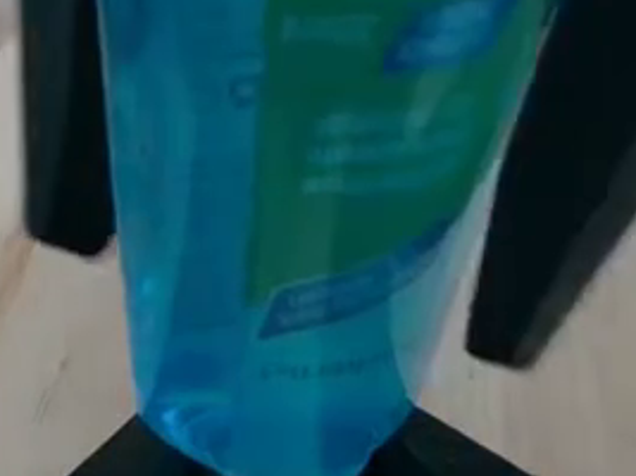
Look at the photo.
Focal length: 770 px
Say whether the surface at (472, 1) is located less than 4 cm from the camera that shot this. no
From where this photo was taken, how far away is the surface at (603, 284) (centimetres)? roughly 23.1 cm
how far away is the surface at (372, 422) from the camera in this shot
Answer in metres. roughly 0.082 m
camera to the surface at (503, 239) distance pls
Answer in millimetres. roughly 64 mm
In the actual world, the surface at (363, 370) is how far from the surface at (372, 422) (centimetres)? roughly 0.9 cm
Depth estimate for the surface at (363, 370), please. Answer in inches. roughly 3.0 in
